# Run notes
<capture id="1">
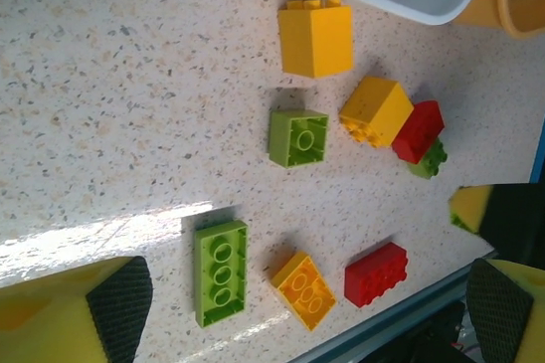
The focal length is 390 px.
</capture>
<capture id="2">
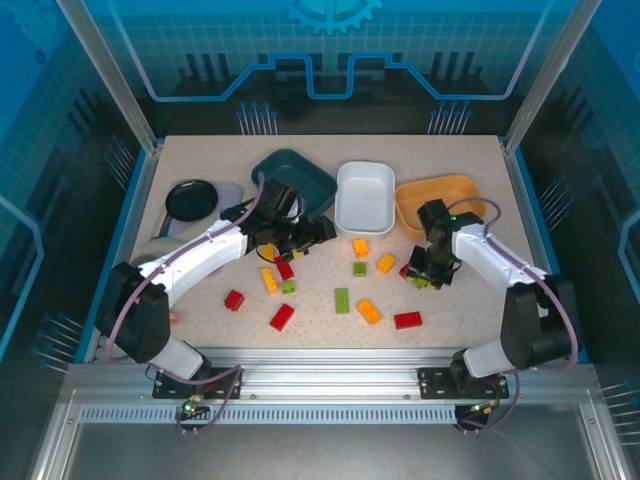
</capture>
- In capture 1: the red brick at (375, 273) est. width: 3.8 centimeters
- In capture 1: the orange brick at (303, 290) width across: 3.1 centimeters
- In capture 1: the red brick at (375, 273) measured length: 6.8 centimeters
